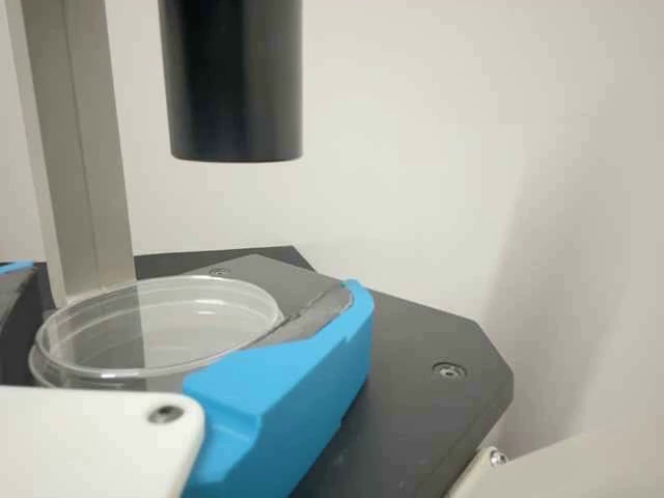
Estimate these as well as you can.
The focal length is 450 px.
Is point [51, 249] nearer than 4 inches to the camera or not?
A. No
B. Yes
=> A
distance from point [381, 430] to point [448, 375]?
A. 0.6 inches
B. 2.1 inches
C. 0.9 inches
D. 1.4 inches
=> D
Identify whichever of point [381, 430] and point [448, 375] lies farther from the camera.
A. point [448, 375]
B. point [381, 430]
=> A
So is point [91, 260] further from the camera than 8 inches, would you say?
A. No
B. Yes
=> B
Distance of point [77, 52] from the lens?
A. 19.1 inches
B. 39.5 inches
C. 81.6 inches
D. 9.2 inches
=> D
